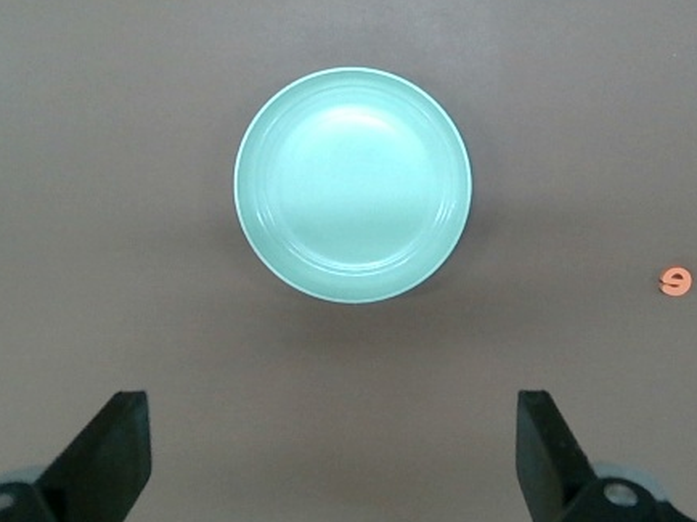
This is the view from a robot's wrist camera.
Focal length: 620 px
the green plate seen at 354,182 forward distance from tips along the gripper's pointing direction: 37.2 centimeters
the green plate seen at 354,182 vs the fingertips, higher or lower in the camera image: higher
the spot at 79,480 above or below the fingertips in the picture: below
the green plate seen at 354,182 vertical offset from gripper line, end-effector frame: up: 1.9 centimeters
